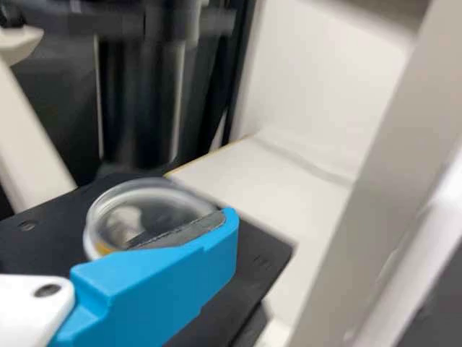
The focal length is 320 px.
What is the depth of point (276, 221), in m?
0.64
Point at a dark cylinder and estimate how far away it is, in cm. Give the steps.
Position in the image: (140, 72)
Opposite edges: (140, 40), (140, 168)
Size in the image = 168 − 40 = 128 px
Actual size ≈ 6.8 cm
Distance = focal length × actual size / size in the image = 320 × 6.8 / 128 = 17.0 cm
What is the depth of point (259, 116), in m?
1.01
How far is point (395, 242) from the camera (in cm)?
11.7
